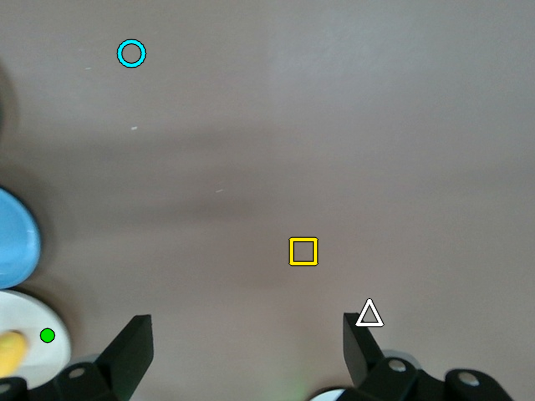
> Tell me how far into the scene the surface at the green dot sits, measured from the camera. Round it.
I'd say 60 centimeters.
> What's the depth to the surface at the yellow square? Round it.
Roughly 56 centimeters.
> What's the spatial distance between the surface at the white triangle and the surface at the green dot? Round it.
60 centimeters
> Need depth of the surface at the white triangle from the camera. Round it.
That's 59 centimeters.
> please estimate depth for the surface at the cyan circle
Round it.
About 46 centimeters.
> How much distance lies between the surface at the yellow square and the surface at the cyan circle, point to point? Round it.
approx 40 centimeters
